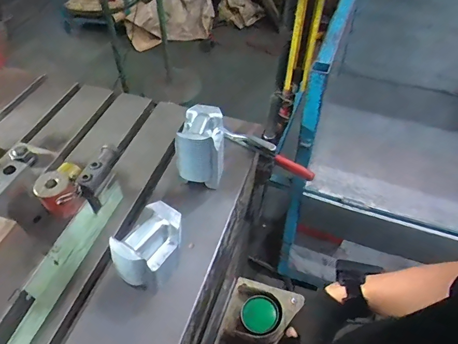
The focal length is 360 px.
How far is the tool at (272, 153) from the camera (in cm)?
77.7
